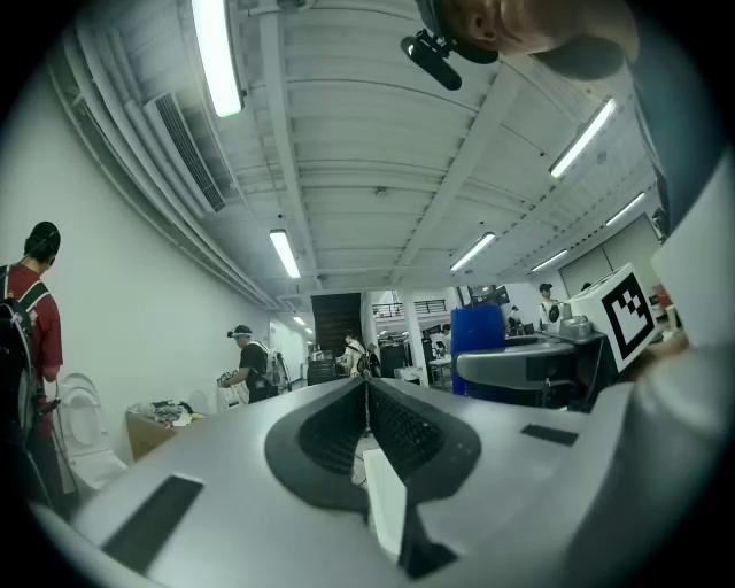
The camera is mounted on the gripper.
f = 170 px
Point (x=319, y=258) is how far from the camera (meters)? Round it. 3.19 m
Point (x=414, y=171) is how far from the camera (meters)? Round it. 1.71 m
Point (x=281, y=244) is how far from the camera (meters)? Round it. 2.01 m
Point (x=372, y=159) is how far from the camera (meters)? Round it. 1.53 m
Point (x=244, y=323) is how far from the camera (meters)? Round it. 3.34 m
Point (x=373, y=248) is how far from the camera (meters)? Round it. 3.11 m
